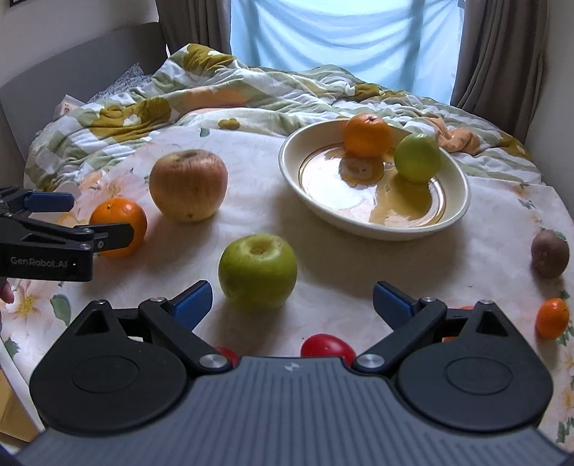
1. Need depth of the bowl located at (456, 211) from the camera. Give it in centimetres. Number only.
20.8
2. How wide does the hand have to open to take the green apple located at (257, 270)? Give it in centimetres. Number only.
4.9
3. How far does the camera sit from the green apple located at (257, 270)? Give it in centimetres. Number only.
15.1
